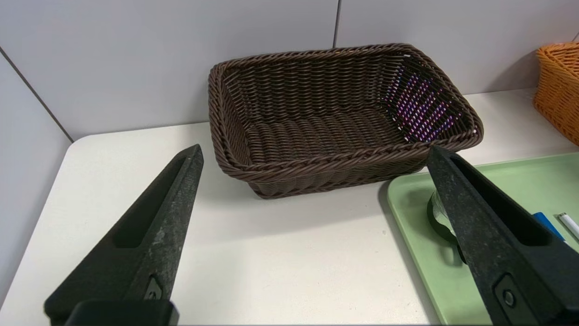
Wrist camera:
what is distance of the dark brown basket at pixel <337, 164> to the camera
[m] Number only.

0.296

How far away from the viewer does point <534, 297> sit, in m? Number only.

0.067

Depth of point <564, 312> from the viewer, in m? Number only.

0.061

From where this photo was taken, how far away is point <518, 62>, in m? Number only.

0.496

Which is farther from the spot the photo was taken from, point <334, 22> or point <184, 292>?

point <334, 22>

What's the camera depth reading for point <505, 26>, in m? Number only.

0.441

